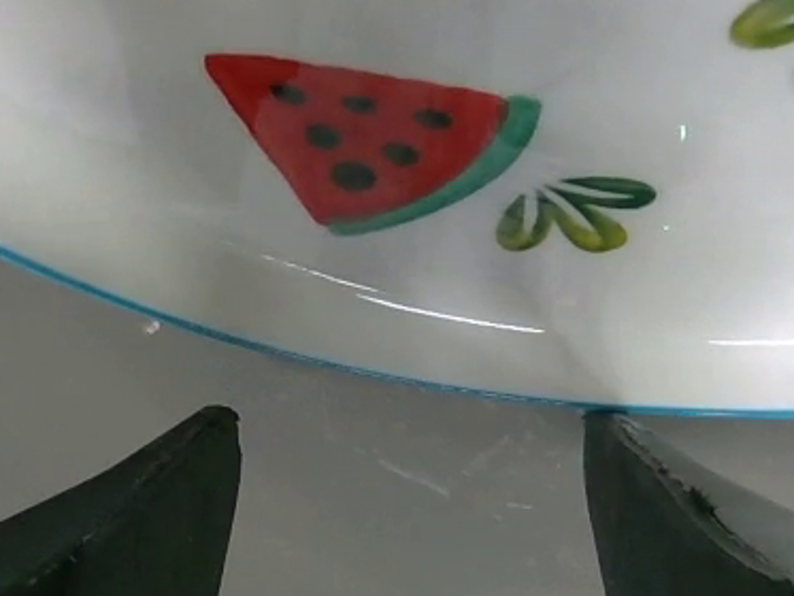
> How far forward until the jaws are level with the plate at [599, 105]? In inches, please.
0.2
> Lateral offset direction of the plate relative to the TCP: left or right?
right
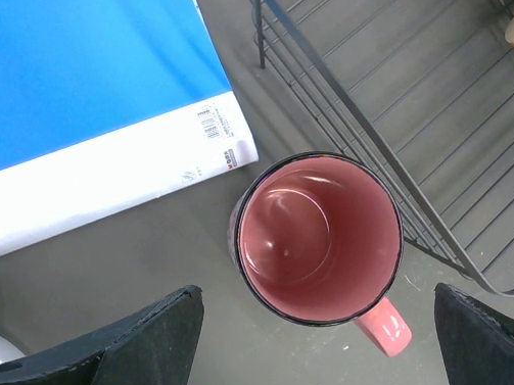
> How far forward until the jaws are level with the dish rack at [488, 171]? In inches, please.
7.7
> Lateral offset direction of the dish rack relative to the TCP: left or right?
right
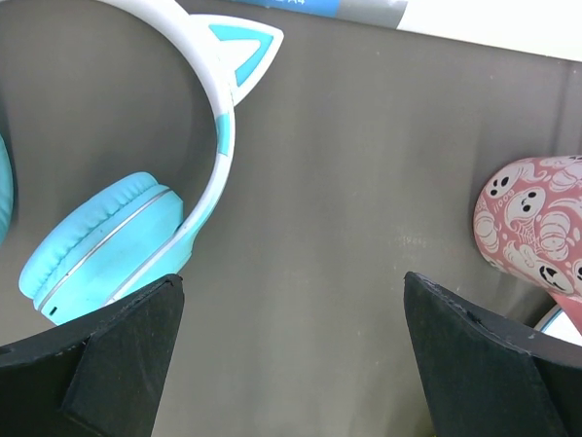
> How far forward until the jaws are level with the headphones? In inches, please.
1.2
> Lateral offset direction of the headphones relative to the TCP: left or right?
left
